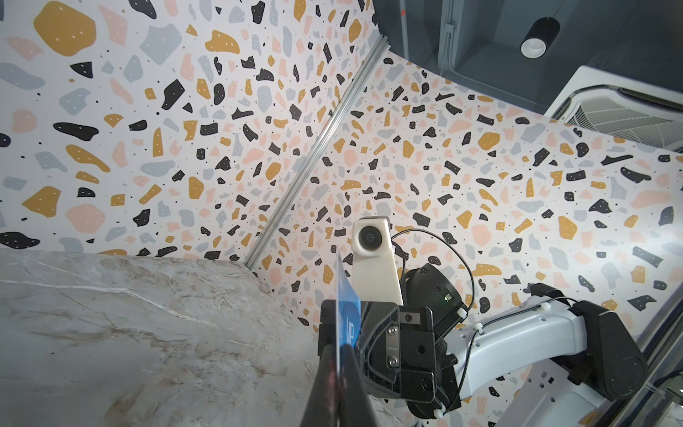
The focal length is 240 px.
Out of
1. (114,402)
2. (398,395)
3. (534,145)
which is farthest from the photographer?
(534,145)

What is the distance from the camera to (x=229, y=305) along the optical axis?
608 mm

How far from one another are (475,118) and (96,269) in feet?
3.400

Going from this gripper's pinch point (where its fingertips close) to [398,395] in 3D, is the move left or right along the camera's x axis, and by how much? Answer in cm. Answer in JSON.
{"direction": "right", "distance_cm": 4.8}

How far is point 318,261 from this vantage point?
0.859 metres

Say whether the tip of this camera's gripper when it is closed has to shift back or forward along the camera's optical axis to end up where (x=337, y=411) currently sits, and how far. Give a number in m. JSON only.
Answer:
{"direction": "back", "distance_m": 0.028}

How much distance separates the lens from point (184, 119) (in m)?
0.505

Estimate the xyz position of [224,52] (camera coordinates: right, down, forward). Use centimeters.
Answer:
(-23.1, -33.2, 49.7)

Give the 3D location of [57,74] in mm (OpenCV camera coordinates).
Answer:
(-404, -204, 348)

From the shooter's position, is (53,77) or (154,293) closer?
(53,77)

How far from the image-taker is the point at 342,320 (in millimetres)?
103

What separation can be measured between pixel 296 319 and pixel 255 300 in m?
0.139

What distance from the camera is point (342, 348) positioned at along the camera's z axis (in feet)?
0.300

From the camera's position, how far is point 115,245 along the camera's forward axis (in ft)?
1.741

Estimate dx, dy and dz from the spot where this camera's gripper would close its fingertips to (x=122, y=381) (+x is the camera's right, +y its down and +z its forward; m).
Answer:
(-0.284, 0.144, 0.225)

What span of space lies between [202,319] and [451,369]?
475mm

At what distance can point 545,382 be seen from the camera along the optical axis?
1.116 feet

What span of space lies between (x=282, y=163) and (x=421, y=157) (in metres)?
0.465

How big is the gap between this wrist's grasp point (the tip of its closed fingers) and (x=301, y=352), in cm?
59.9

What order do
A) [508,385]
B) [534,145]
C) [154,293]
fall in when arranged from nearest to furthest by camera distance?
[154,293]
[508,385]
[534,145]

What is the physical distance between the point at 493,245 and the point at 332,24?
2.451 ft

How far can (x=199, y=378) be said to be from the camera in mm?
389

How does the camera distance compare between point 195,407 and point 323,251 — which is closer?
point 195,407

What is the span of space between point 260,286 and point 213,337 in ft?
1.034

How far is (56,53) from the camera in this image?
33.9 centimetres

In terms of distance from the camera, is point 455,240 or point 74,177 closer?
point 74,177

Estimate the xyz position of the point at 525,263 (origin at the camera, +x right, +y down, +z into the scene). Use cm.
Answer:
(52.6, 10.0, 66.7)
